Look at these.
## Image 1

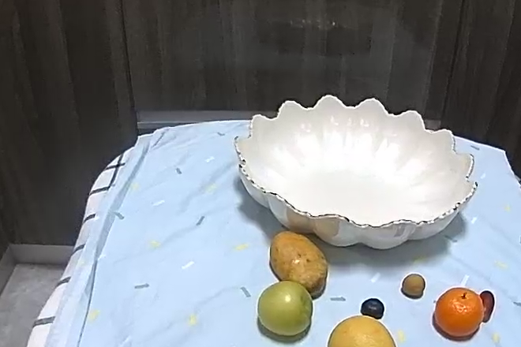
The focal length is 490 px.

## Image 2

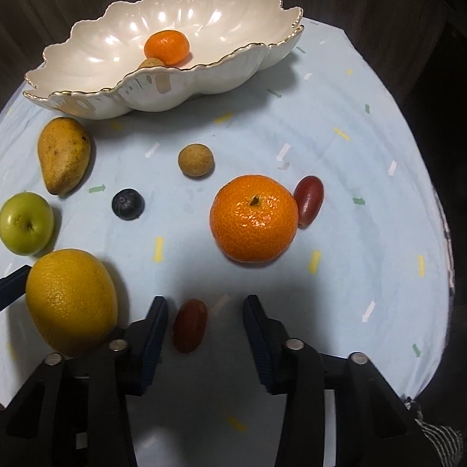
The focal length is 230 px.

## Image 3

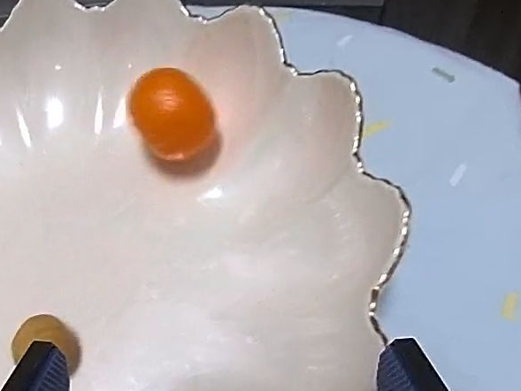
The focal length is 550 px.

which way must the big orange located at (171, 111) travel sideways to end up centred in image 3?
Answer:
right
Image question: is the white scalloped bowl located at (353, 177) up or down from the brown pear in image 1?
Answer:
up
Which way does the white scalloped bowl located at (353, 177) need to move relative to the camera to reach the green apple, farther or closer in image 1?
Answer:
closer
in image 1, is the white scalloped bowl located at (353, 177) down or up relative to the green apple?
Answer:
up
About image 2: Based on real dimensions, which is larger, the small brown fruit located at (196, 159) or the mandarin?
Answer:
the mandarin
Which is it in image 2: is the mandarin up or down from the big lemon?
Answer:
up
